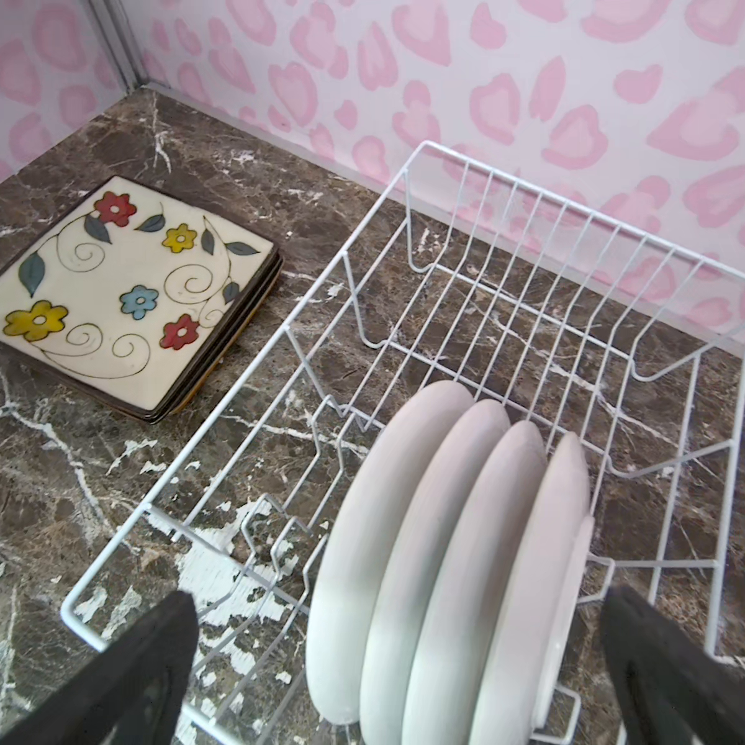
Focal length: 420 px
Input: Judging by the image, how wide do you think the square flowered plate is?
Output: 221 mm.
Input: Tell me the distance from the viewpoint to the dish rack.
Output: 487 mm.
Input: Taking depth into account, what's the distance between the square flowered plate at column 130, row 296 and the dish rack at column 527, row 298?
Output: 421 mm.
